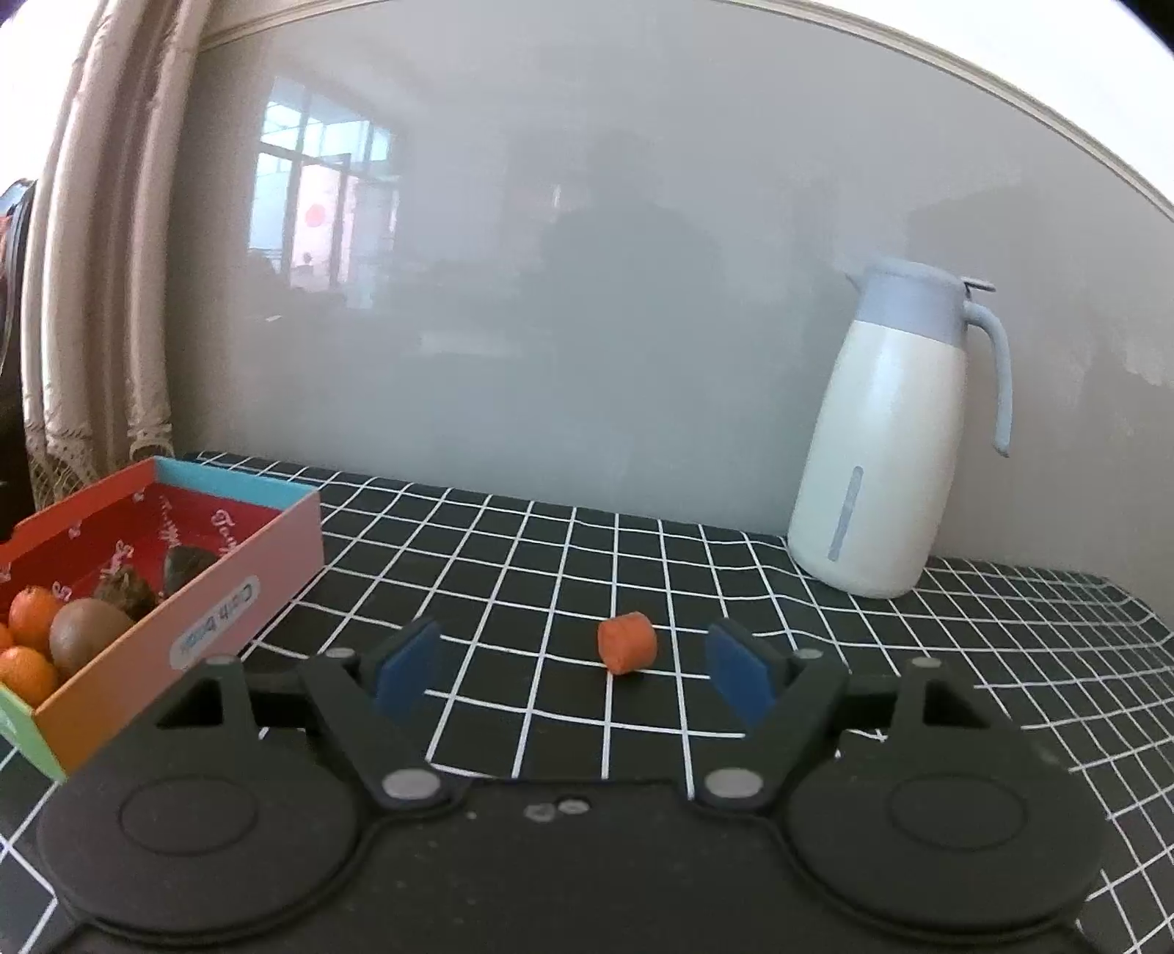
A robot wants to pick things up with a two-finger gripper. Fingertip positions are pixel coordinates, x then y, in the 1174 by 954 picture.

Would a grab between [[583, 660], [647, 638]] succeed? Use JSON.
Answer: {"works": true}

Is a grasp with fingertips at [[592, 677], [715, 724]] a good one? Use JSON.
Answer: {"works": false, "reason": "misses"}

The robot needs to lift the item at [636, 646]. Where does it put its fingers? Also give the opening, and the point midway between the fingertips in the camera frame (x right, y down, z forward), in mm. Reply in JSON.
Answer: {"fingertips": [[567, 638], [682, 677]], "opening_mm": 68, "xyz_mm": [26, 86, 290]}

